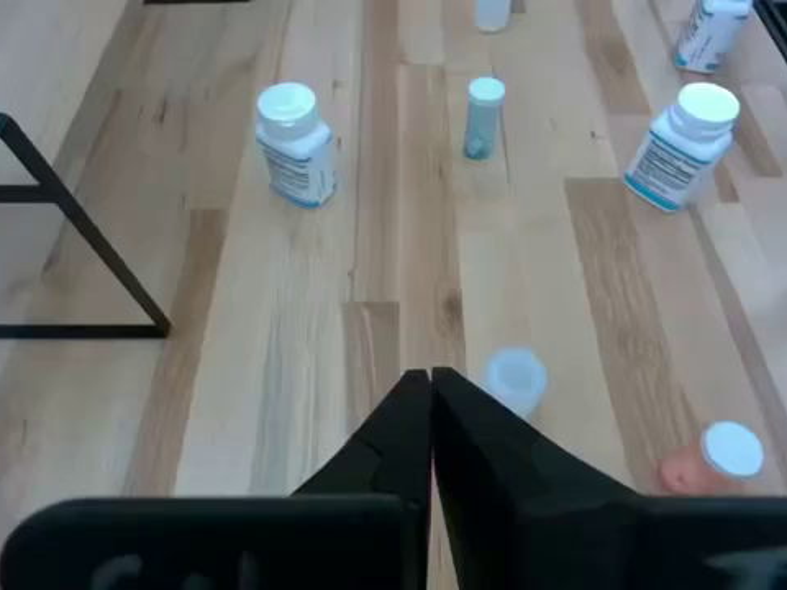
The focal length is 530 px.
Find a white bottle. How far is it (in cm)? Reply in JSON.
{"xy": [686, 145], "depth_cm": 35.5}
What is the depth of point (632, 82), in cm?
48.0
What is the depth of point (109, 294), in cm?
37.5
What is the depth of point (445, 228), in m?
0.400
